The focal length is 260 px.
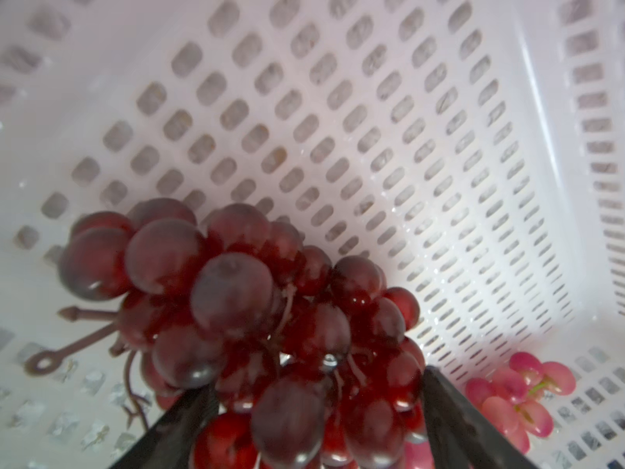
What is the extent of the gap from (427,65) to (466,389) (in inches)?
7.46

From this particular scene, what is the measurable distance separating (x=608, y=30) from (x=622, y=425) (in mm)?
206

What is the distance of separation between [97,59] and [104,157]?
27 millimetres

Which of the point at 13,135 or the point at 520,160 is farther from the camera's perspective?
the point at 520,160

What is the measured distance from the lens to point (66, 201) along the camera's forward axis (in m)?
0.091

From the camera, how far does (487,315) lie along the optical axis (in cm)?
15.5

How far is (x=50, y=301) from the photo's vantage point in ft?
0.344

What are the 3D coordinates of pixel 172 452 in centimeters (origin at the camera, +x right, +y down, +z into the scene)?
(-3.5, 5.2, 6.8)

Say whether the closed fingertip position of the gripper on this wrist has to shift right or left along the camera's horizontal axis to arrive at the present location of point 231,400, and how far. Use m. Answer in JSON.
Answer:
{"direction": "left", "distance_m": 0.027}

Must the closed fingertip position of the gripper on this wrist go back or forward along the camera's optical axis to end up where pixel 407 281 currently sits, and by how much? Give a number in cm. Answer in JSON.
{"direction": "forward", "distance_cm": 3.7}

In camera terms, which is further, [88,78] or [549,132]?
[549,132]

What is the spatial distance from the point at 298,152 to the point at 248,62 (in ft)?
0.101

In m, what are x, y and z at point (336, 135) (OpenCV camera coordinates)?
(0.009, -0.035, 0.098)

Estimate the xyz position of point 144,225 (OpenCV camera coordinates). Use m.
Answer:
(-0.052, -0.003, 0.084)

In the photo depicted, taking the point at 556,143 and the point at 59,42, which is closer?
the point at 59,42

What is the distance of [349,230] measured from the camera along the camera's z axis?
115 mm

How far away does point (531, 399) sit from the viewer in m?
0.166

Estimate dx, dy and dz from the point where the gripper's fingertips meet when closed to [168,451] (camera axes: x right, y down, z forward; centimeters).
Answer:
(-3.9, 0.1, -2.9)

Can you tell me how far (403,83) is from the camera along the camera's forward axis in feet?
0.311

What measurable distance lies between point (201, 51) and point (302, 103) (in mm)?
34

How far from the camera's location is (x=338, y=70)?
0.294 ft

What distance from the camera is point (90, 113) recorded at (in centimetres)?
8.1

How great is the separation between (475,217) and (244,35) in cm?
11.9

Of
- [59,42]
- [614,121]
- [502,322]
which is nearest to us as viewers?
[59,42]

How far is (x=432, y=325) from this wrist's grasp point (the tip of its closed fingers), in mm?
85

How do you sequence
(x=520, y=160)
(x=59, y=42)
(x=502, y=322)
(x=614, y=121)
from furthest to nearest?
(x=502, y=322)
(x=520, y=160)
(x=614, y=121)
(x=59, y=42)

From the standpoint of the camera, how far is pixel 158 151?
90 mm
